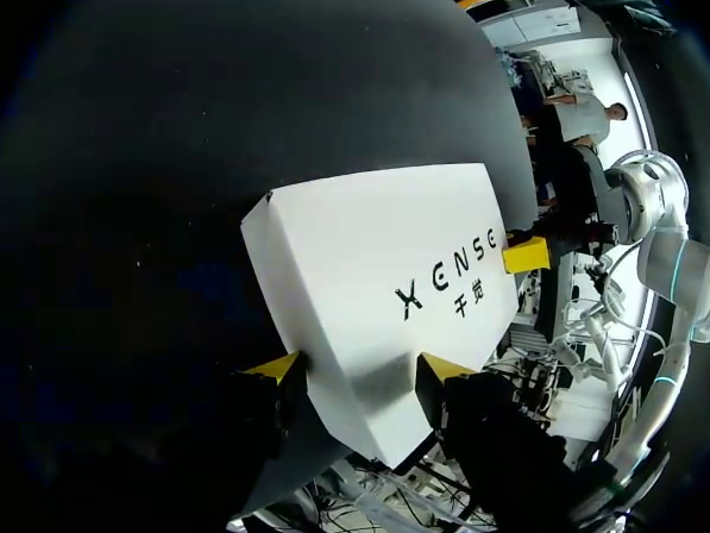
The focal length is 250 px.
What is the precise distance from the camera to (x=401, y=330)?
11.1 centimetres

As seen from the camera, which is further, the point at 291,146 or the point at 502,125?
the point at 502,125

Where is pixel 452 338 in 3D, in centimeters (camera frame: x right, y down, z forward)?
(5.6, 4.1, 13.3)

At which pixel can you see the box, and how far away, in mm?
[377, 293], 103 mm

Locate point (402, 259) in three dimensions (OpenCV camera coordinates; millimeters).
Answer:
(21, -3, 110)

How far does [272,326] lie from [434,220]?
101mm

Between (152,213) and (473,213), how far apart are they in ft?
0.610

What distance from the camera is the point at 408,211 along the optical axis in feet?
0.378

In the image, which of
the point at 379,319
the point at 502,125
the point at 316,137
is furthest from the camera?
the point at 502,125

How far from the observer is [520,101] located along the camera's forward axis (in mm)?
2712

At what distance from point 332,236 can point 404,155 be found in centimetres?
12.5

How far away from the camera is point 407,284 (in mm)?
112

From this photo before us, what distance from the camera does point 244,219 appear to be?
0.345ft

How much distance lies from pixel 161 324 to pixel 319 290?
77 mm

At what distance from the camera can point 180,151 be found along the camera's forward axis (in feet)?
0.286

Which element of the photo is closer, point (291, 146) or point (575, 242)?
point (291, 146)

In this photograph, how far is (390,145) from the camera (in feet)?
0.554

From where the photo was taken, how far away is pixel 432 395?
0.279ft
